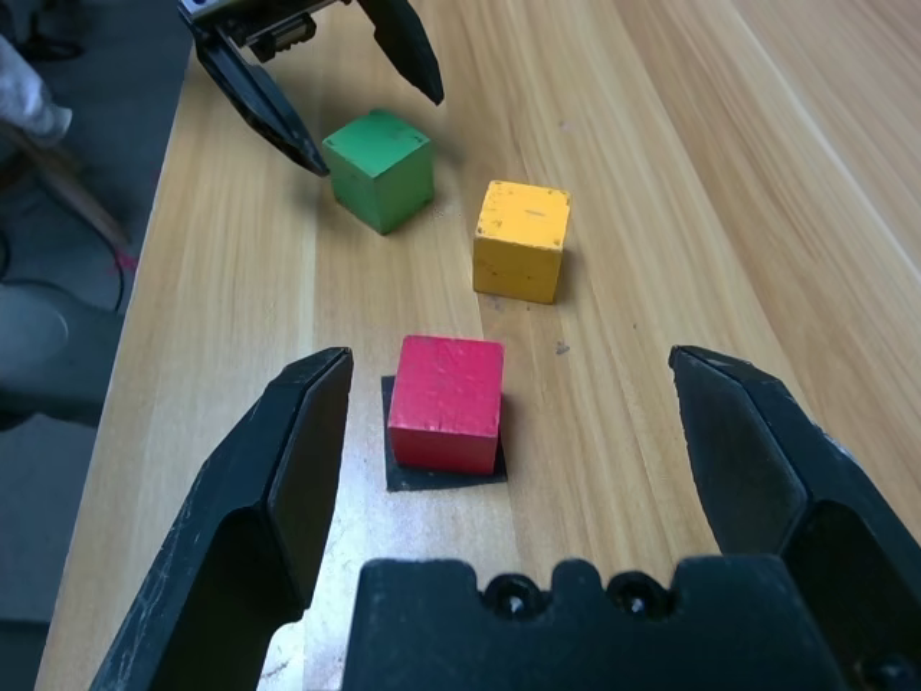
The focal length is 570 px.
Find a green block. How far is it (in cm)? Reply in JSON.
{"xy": [379, 157], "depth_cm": 27.5}
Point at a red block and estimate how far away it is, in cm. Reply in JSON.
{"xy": [442, 425], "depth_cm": 19.9}
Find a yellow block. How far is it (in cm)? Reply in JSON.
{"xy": [520, 238], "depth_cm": 24.8}
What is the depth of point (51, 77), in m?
1.608
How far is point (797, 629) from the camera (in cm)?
5.5
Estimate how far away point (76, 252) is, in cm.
128.6
